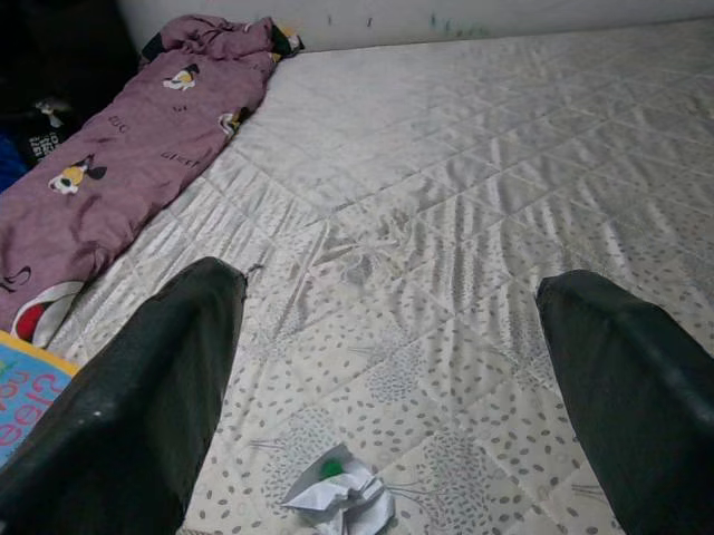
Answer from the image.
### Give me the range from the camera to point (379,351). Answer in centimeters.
51.3 cm

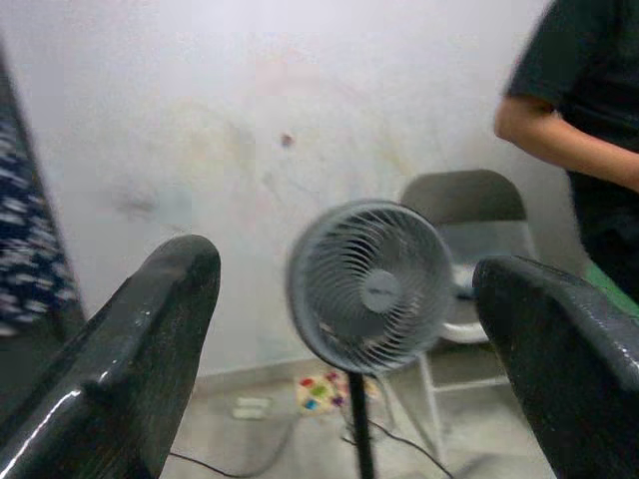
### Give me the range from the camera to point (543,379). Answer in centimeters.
7.5 cm

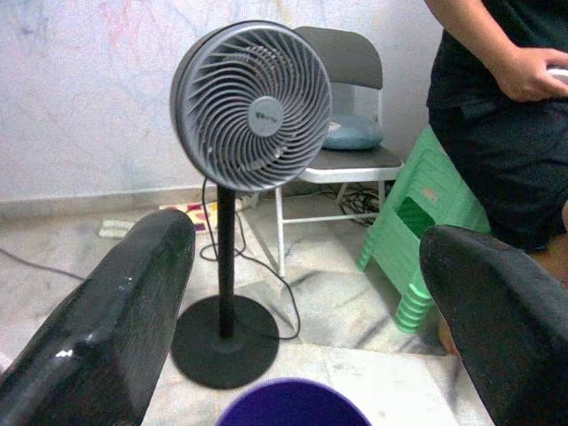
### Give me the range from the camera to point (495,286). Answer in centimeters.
7.0 cm

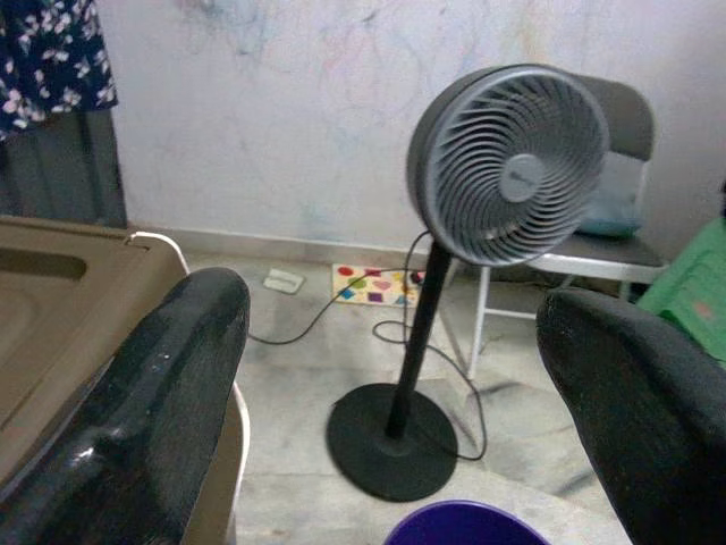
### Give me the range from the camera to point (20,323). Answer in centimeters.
24.7 cm

